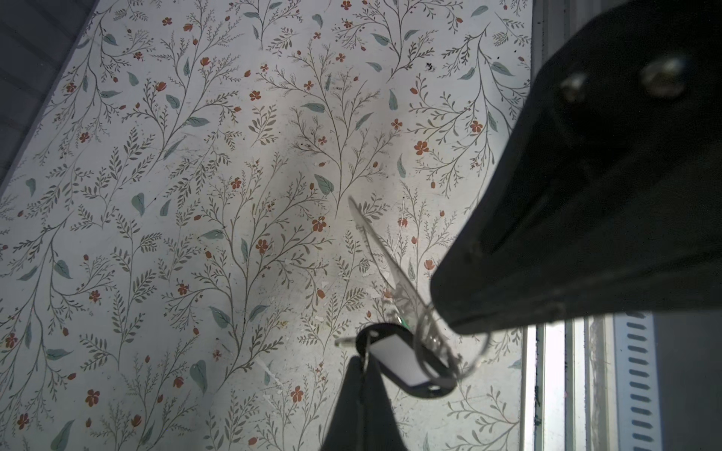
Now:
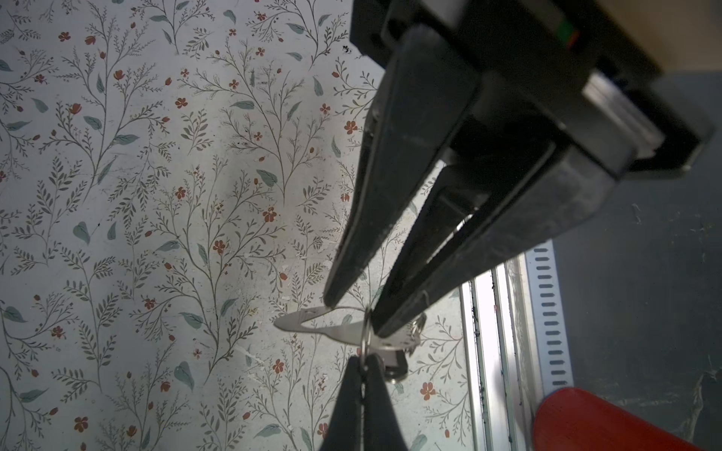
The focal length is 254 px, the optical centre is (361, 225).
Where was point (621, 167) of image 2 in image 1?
moved
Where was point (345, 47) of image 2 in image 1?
[429, 65]
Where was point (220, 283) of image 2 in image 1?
[255, 285]
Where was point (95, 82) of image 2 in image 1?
[183, 65]
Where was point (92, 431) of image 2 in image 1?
[100, 408]
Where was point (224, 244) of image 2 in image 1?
[268, 244]
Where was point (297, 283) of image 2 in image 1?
[334, 305]
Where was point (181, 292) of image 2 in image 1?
[215, 285]
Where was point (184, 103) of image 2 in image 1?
[258, 96]
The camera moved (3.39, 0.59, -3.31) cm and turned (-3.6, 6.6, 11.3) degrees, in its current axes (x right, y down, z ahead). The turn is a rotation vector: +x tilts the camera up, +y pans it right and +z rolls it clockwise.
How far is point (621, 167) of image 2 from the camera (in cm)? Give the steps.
In image 1: it moved, so can't triangulate
Depth: about 6.2 cm
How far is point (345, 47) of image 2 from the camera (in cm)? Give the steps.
In image 1: (429, 65)
Lens distortion: small, but non-square pixels can throw off triangulation
Depth: about 38.9 cm
